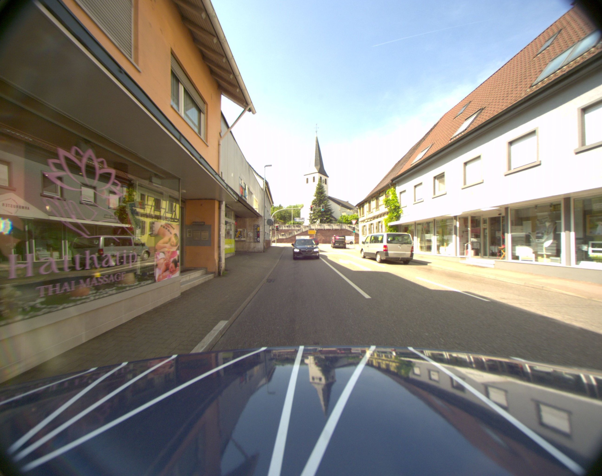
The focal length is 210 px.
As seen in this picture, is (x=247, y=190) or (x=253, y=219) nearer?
(x=247, y=190)

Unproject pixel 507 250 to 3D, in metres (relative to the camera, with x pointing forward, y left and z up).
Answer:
(9.46, -9.19, -0.47)

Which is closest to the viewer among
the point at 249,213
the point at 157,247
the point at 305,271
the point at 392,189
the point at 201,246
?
the point at 157,247

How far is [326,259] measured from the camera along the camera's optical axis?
1560 cm

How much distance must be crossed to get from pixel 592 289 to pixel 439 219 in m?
6.76

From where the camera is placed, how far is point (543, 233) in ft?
28.4

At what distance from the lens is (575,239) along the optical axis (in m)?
7.63

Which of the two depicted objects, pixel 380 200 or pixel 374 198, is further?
pixel 374 198

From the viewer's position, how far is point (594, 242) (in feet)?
23.7

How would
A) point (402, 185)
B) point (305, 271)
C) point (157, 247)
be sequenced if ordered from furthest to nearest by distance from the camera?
point (402, 185), point (305, 271), point (157, 247)

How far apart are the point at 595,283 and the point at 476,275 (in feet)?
10.3

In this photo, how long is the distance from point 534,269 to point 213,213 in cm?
1242

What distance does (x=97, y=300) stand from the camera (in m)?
3.23

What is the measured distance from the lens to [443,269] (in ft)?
36.0

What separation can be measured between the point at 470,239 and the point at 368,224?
51.7 ft

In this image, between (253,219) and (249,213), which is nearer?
(249,213)

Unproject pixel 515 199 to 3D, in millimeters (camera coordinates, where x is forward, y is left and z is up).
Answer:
(9011, -9079, 1715)

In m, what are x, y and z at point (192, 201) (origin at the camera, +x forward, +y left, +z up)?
(6.84, 3.56, 1.26)

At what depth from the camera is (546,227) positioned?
8186mm

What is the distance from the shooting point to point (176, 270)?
677 centimetres

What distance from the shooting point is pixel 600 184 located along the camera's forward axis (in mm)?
6499

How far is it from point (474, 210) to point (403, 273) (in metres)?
4.49

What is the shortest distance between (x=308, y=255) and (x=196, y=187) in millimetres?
9250
